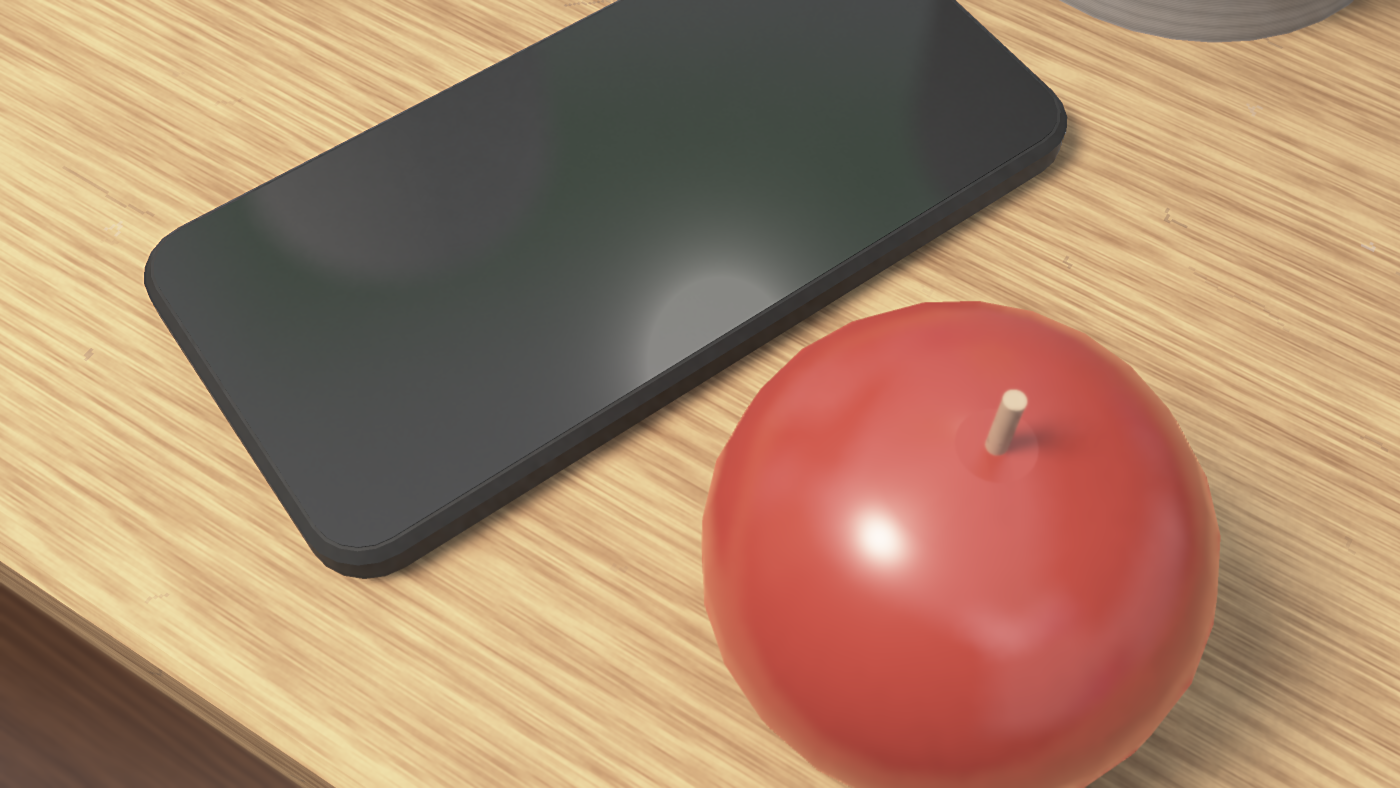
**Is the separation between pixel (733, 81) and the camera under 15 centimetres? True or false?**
False

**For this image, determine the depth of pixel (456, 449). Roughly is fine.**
22 centimetres

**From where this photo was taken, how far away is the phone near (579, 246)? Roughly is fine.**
24 centimetres

